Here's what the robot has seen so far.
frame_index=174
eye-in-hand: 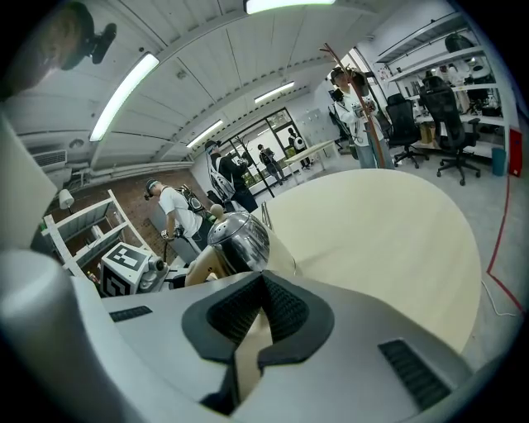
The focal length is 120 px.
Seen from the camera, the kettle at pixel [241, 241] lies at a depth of twenty-one centimetres.
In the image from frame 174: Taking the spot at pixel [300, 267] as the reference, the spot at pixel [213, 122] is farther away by two hundred ninety-three centimetres.
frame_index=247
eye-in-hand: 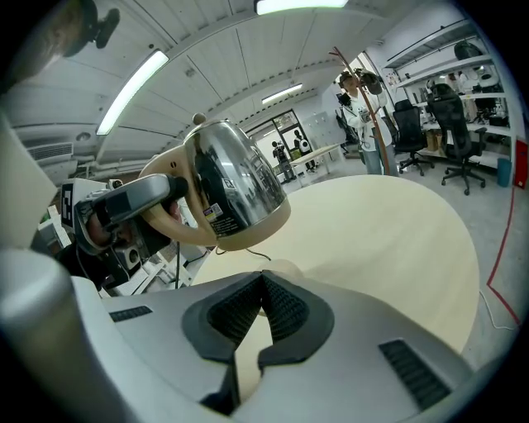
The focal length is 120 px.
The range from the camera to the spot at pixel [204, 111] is two hundred forty-seven centimetres.
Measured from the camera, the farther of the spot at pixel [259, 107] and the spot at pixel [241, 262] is the spot at pixel [259, 107].
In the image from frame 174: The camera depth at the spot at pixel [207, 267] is twenty-one centimetres.
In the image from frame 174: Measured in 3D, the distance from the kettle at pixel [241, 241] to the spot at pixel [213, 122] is four hundred thirty-seven centimetres.
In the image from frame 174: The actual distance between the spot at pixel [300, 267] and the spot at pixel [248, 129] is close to five hundred twenty-one centimetres.
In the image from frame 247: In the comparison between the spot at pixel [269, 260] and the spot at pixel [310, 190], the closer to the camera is the spot at pixel [269, 260].
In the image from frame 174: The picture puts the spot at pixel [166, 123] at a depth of two hundred one centimetres.
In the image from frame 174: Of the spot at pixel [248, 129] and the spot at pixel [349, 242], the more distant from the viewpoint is the spot at pixel [248, 129].
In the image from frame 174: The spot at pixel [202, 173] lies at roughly four hundred forty-two centimetres from the camera.
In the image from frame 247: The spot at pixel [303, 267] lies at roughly thirty-one centimetres from the camera.
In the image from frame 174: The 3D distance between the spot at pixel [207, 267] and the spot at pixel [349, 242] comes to thirty-three centimetres.
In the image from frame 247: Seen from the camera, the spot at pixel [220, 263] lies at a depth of fifty-two centimetres.
